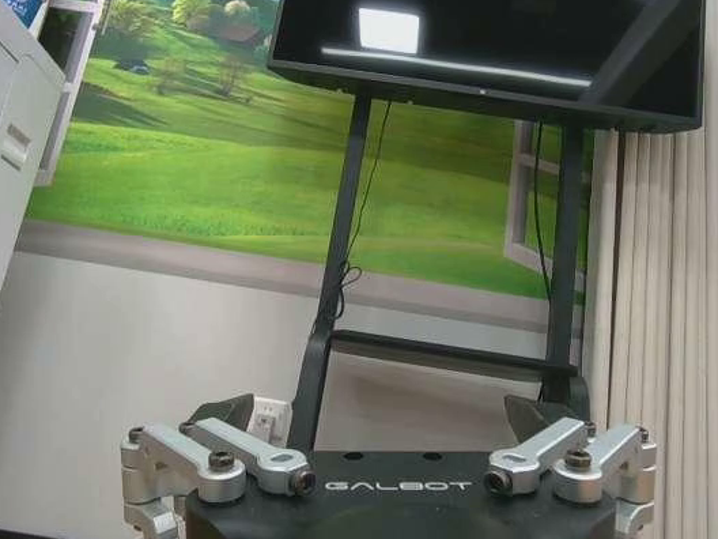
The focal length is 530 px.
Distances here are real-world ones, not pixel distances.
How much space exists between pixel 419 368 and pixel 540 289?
35.8 cm

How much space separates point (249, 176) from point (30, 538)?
95.4 cm

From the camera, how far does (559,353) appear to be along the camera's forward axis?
113.4 cm

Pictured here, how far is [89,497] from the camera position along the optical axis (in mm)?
1150

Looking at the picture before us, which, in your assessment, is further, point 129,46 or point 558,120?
point 129,46

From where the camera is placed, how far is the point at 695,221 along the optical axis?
1.206 m

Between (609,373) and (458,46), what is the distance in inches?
30.56

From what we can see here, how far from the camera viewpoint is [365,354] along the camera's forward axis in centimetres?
114.3

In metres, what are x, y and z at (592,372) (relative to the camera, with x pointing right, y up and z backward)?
(0.502, -0.222, -1.137)

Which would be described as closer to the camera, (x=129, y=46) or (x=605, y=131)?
(x=605, y=131)

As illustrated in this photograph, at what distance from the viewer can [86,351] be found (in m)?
1.220

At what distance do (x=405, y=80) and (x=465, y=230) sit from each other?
0.393 metres

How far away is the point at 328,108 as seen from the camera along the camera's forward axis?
138.4cm

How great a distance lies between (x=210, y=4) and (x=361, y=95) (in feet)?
1.824

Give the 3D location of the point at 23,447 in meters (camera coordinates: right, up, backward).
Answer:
(-0.758, -0.402, -1.169)

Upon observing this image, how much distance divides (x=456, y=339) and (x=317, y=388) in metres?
0.413

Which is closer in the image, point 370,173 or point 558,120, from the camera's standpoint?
point 558,120

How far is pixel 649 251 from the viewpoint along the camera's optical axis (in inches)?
46.66

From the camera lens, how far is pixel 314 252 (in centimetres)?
129.8

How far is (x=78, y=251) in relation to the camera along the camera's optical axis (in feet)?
4.170

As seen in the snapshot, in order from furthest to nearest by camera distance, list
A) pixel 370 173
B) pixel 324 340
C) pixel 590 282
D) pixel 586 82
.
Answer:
pixel 370 173 > pixel 590 282 > pixel 586 82 > pixel 324 340

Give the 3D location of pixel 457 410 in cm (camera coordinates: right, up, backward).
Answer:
(22.9, -32.8, -122.7)

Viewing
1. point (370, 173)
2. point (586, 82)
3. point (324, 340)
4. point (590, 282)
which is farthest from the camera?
point (370, 173)
